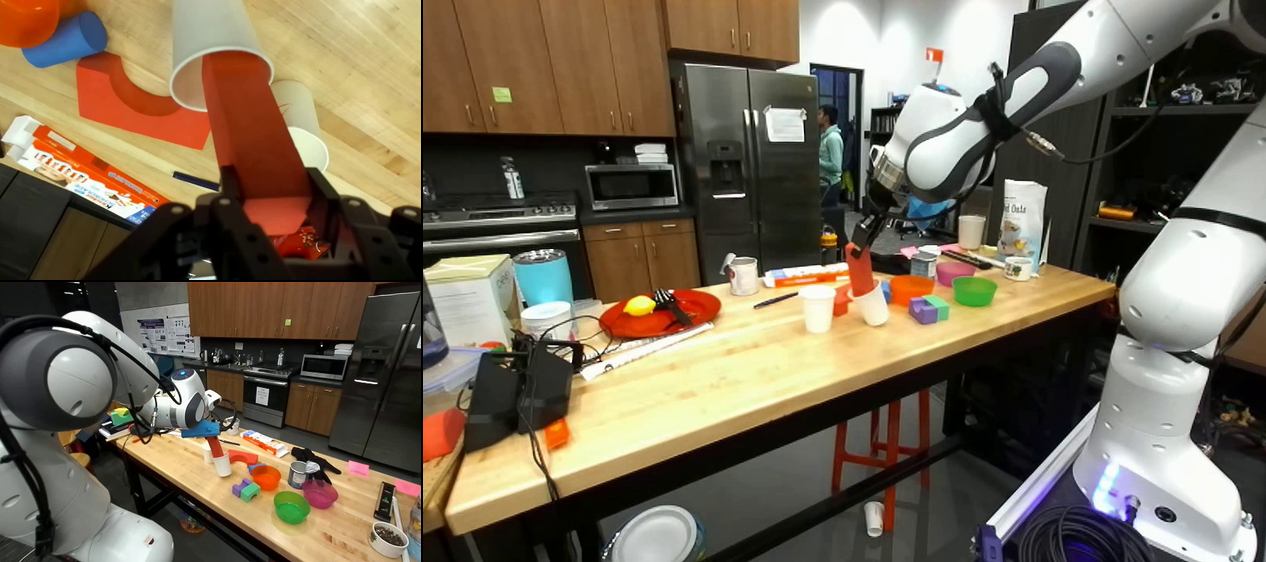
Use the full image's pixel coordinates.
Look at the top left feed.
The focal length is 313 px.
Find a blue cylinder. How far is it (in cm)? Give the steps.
Pixel: (66, 40)
Endpoints: (23, 54), (104, 27)
Apparent size = √((104 - 23)² + (54 - 27)²) = 85 px
Real size ≈ 8.2 cm
Distance from the camera = focal length · real size / apparent size = 313 · 8.2 / 85 = 30.2 cm
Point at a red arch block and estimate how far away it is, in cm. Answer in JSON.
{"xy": [142, 111], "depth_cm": 34.8}
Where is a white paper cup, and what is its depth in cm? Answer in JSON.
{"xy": [215, 26], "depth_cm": 22.2}
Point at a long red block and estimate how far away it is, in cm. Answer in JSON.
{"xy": [253, 127], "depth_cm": 17.6}
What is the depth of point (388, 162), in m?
0.40
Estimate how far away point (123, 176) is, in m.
0.50
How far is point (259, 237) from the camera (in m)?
0.10
